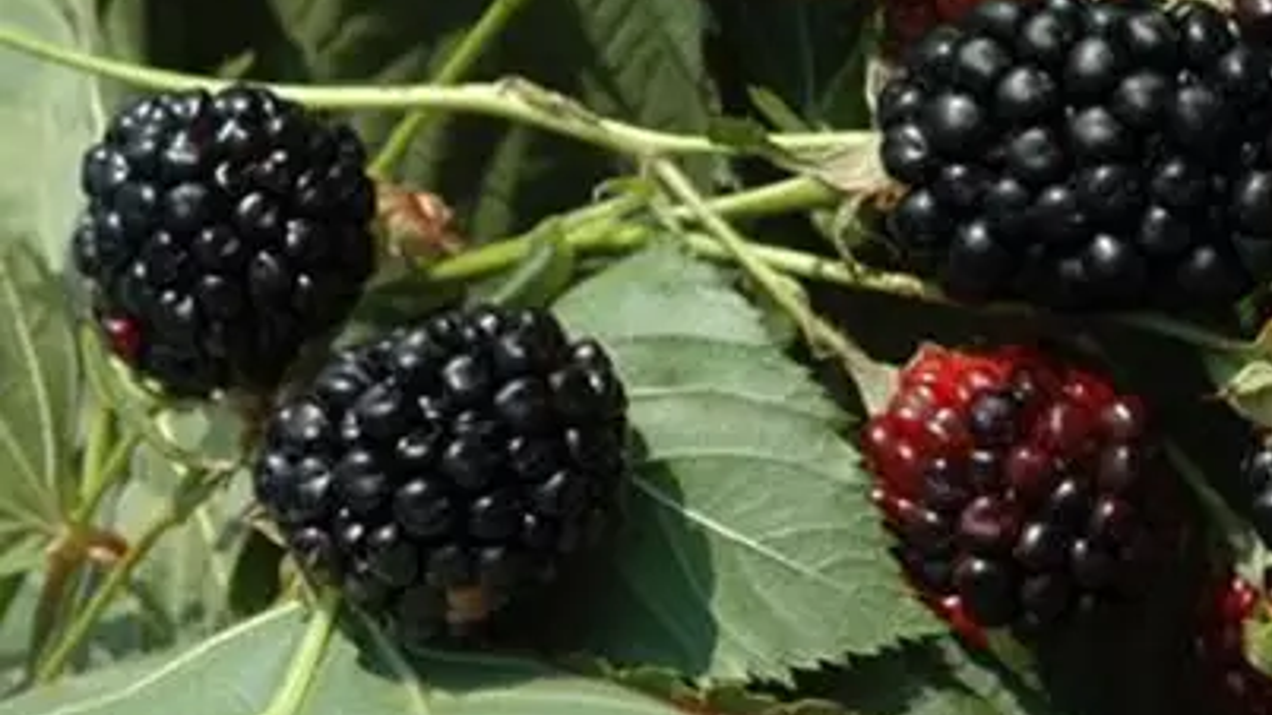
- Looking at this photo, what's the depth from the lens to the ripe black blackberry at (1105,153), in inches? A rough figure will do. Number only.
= 15
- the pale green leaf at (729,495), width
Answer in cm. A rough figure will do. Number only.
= 3
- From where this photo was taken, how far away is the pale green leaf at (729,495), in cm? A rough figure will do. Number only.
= 39
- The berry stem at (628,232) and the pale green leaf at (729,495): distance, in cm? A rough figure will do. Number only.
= 2
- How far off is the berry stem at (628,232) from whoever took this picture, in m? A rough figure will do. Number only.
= 0.40
